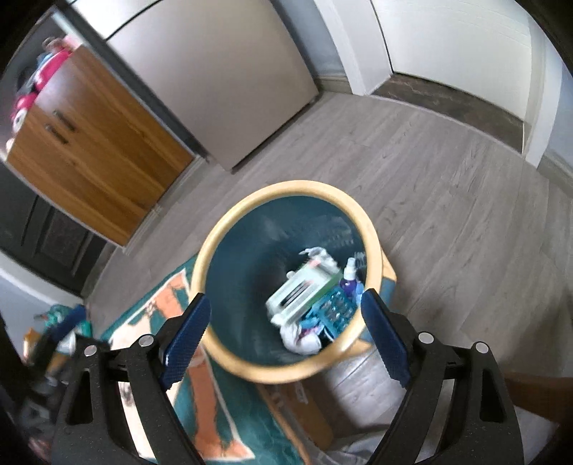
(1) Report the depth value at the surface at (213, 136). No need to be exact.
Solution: approx. 71 cm
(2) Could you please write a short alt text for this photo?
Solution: A view from above of a gripper reaching toward a container of small items on a grey wood-look floor.
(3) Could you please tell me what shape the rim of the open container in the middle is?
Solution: The rim of the container is round.
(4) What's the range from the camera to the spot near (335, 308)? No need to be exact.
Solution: approx. 36 cm
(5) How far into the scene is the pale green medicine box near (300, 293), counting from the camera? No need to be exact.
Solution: approx. 39 cm
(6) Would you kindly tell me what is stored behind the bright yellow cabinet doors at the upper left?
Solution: The cabinet doors at the upper left are actually brown with a wood-like finish, and they are closed, so what is behind them can't be seen.
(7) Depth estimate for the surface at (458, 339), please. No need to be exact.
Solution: approx. 31 cm
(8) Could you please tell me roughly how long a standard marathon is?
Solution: A standard marathon is about 42.2 kilometres, or 26.2 miles, long.
